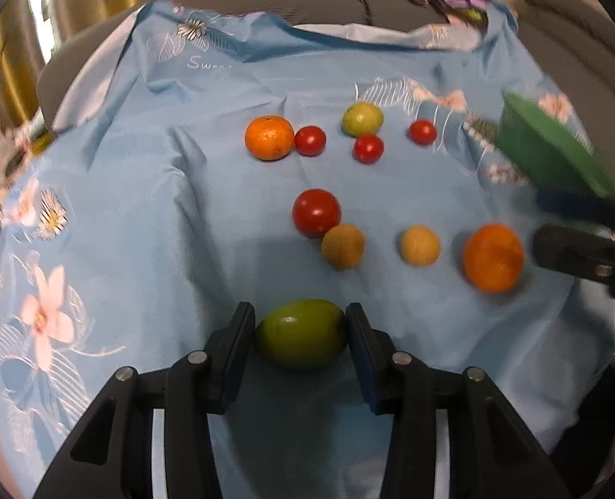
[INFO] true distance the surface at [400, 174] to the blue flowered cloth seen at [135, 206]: 21.3 cm.
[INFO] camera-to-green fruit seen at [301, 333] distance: 10.0 cm.
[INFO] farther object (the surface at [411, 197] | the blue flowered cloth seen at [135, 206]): The surface at [411, 197].
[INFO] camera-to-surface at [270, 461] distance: 8.8 cm.
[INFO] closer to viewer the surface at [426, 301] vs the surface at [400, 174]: The surface at [426, 301].
